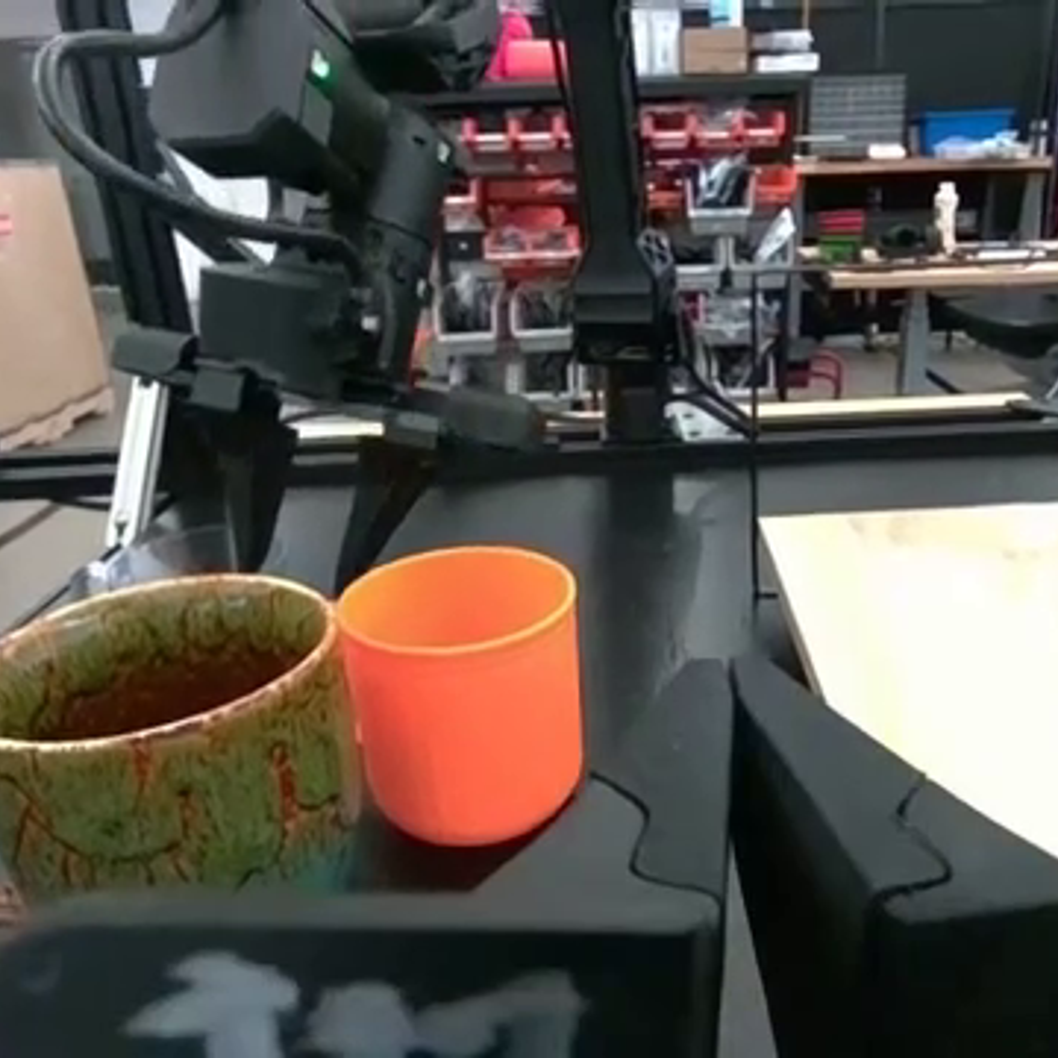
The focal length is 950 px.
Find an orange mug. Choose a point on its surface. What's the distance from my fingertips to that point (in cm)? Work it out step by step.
Where the fingertips would meet: at (723, 697), depth ~ 10.9 cm
Orange mug: at (459, 671), depth ~ 31.5 cm
Ahead = object depth - fingertip depth = 31.5 - 10.9 = 20.6 cm
Right of the fingertips ~ -6.7 cm
Down from the fingertips ~ 2.6 cm
Straight-line distance = sqrt(ahead**2 + right**2 + down**2) = sqrt(20.6**2 + (-6.7)**2 + 2.6**2) = 21.8 cm
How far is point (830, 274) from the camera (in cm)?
233.5
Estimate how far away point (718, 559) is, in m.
0.587
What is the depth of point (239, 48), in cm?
32.8
